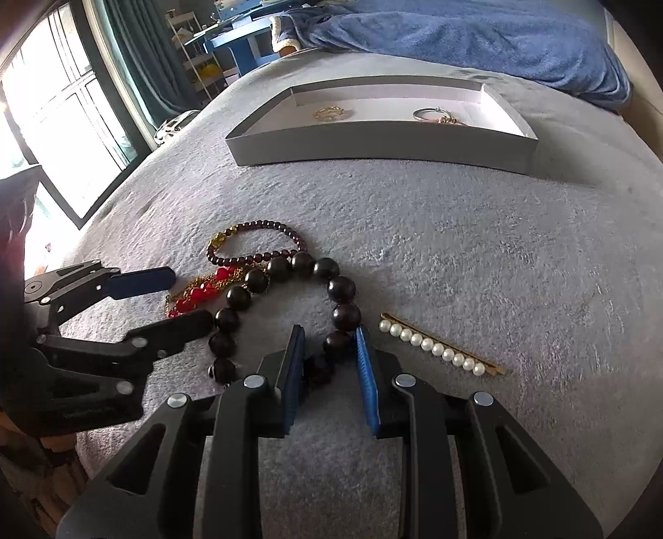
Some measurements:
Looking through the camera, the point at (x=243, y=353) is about 12 cm away.
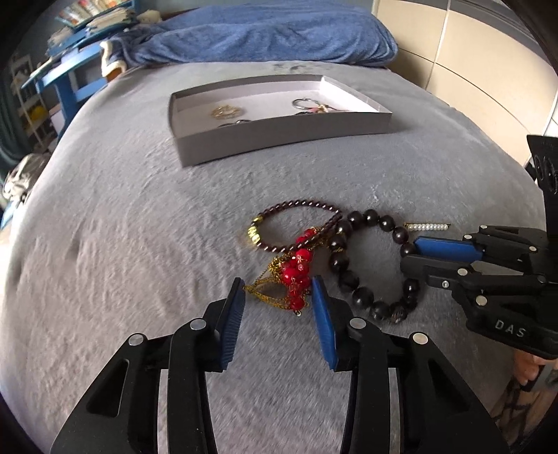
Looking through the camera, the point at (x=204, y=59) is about 63 cm away.
